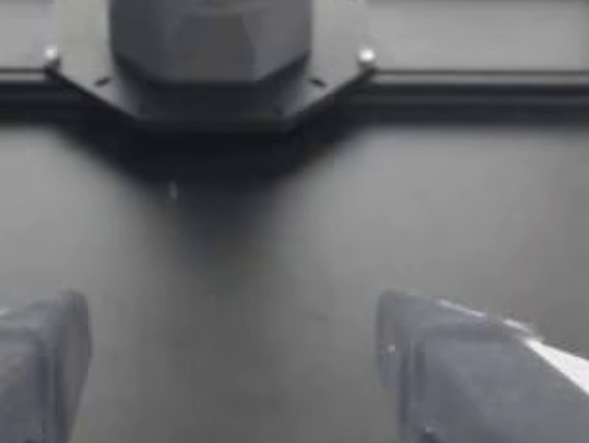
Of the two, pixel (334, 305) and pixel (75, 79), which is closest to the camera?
pixel (334, 305)
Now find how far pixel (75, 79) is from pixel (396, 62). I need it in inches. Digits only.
8
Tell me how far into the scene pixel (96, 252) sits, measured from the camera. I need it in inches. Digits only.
24
